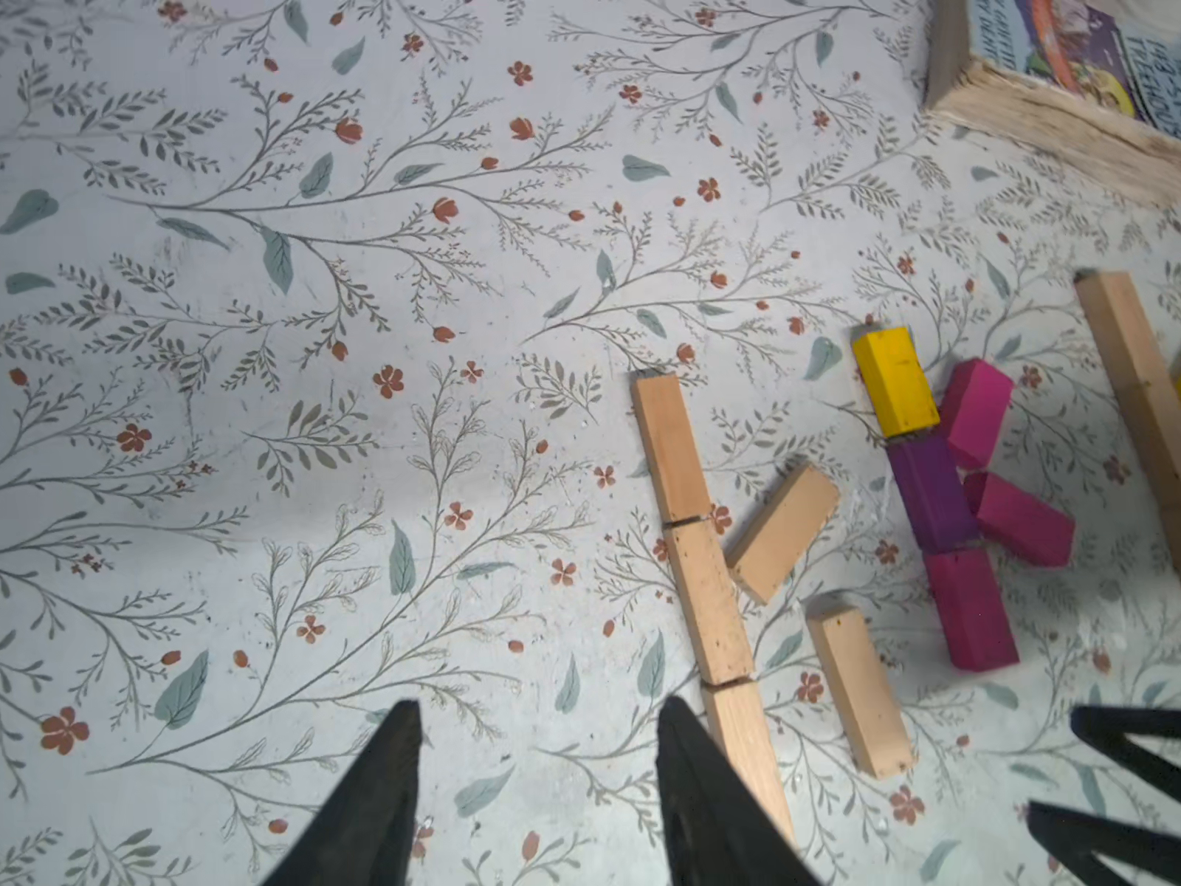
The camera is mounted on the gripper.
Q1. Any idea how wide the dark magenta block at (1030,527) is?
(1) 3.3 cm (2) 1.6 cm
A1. 1

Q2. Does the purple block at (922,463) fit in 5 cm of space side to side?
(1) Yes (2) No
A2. 1

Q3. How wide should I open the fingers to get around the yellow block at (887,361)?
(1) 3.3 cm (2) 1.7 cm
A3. 1

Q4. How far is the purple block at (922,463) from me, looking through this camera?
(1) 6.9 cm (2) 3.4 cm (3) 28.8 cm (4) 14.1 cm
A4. 3

